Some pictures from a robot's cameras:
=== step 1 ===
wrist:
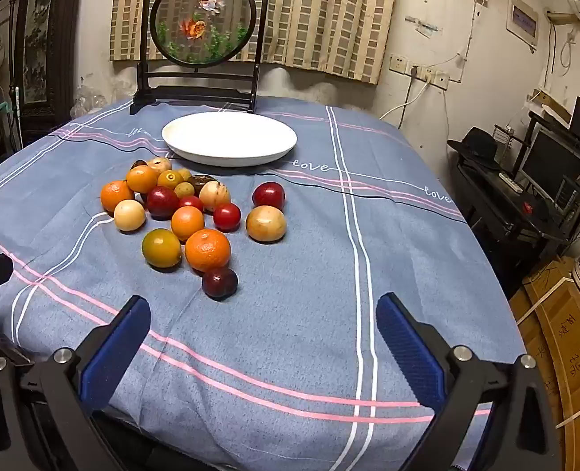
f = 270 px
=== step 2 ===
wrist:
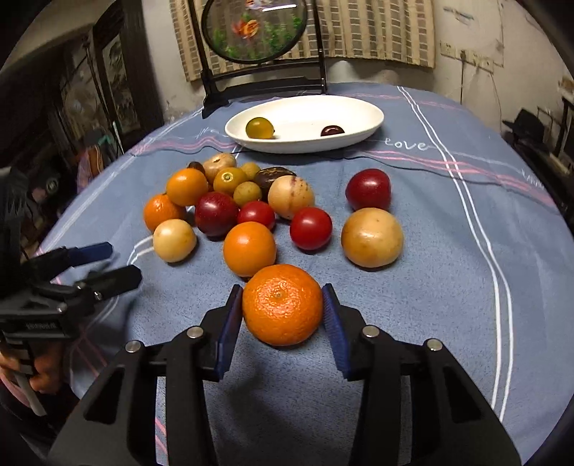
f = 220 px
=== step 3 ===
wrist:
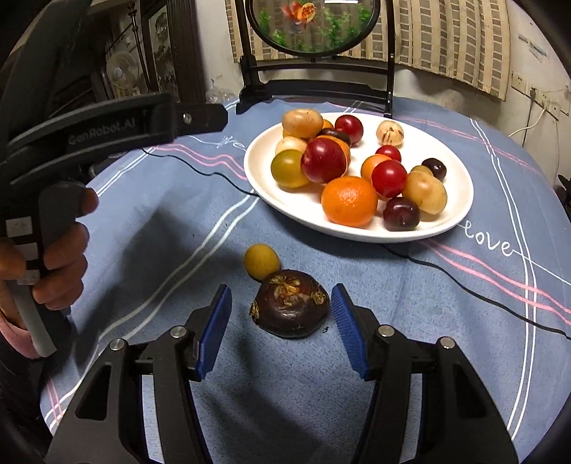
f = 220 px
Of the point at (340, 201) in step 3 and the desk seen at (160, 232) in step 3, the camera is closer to the point at (340, 201) in step 3.
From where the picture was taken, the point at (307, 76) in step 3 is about 966 mm away.
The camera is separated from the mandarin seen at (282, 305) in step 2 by 102 mm.
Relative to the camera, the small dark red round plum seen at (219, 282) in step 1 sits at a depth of 230 mm.
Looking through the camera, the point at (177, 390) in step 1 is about 156 mm away.
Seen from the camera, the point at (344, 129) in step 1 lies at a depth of 653 mm.
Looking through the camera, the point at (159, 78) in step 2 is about 1167 mm away.
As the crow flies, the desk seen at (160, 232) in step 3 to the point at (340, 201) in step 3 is 180 mm.
